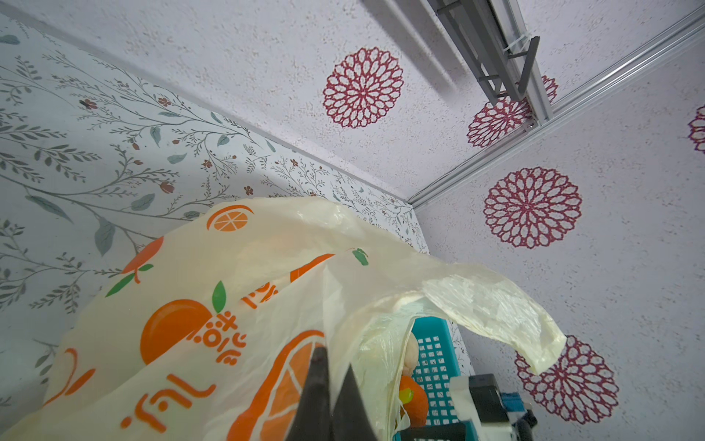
* **the spot at pixel 487,152 to the thin bag at 191,305 straight line:** 0.844 m.
* **sensor-to-thin bag at 191,305 distance:** 0.154 m.
* **the spot at pixel 280,41 distance from viewpoint:** 0.407 m.
* **farther item, the spot at pixel 578,219 vs the spot at pixel 487,152:** The spot at pixel 487,152.
* **the spot at pixel 88,176 depth:** 0.266 m.
* **the spot at pixel 184,55 ↔ the spot at pixel 280,41 distance:** 0.152 m.
* **the spot at pixel 184,55 vs the spot at pixel 404,197 farther:** The spot at pixel 404,197.
* **the spot at pixel 91,37 depth value:** 0.341 m.
